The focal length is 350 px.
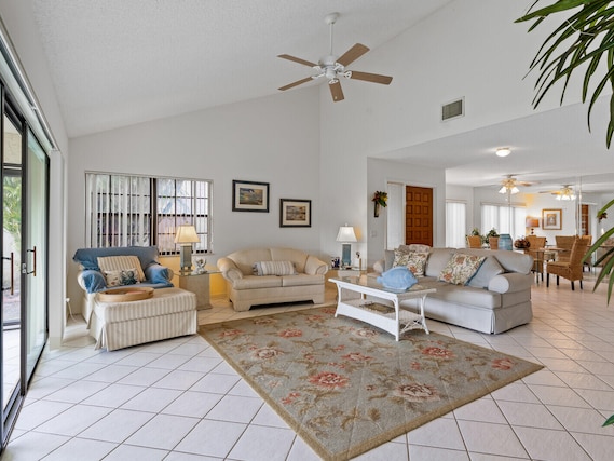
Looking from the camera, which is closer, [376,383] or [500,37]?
[376,383]

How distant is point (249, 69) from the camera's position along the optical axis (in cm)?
439

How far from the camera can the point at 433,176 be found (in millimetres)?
7065

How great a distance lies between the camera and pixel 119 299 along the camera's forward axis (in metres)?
3.51

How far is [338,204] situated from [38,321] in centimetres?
474

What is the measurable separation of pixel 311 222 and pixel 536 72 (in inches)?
172

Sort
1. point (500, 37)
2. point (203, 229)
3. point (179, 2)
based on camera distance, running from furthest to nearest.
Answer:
point (203, 229) → point (500, 37) → point (179, 2)

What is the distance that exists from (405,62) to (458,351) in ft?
13.9

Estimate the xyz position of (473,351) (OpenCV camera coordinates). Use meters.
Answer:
(1.59, 1.16, 3.33)

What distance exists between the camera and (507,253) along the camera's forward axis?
4.33 metres

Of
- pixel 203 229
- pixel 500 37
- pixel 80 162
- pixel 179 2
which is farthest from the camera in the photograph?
pixel 203 229

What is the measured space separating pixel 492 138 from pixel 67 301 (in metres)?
5.81

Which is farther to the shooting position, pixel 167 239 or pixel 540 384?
pixel 167 239

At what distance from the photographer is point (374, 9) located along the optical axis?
422 centimetres

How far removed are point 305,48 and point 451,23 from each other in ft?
6.63

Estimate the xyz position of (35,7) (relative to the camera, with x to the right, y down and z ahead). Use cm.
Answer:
(-157, -129, 210)

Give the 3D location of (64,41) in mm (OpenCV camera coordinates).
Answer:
(-1682, -1311, 2514)

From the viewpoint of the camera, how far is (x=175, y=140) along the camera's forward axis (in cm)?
566

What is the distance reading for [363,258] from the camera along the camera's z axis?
6.18 m

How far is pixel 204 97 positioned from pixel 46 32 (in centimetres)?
279

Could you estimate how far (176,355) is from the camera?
3338 mm

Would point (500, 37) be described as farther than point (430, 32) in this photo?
No

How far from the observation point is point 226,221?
613 cm
